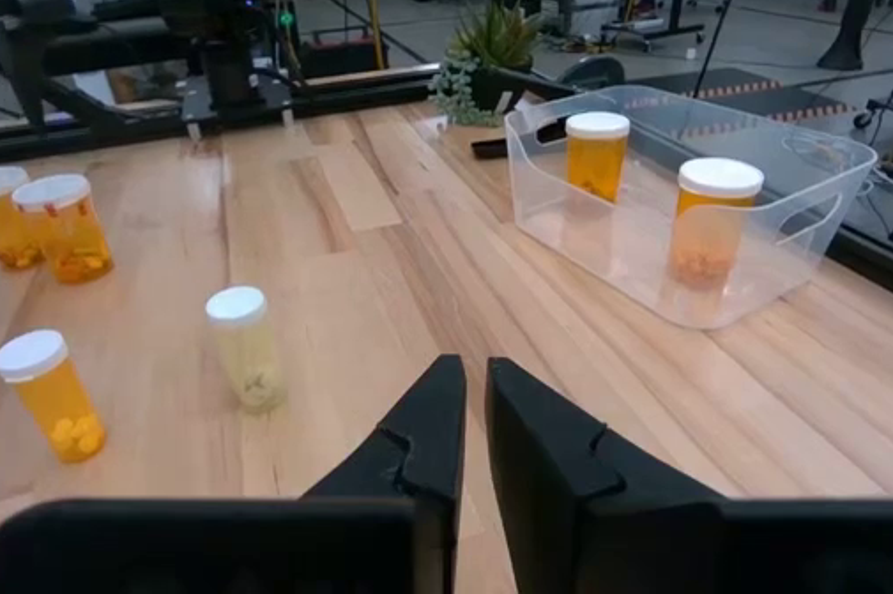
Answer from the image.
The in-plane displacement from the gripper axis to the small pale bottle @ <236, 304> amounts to 10.1 cm to the left and 5.1 cm down.
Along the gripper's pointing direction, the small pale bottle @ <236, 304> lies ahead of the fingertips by 15.4 cm.
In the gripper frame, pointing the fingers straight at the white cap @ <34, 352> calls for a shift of 18.1 cm to the left and 6.1 cm down.
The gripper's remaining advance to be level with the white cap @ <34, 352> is 12.4 cm.
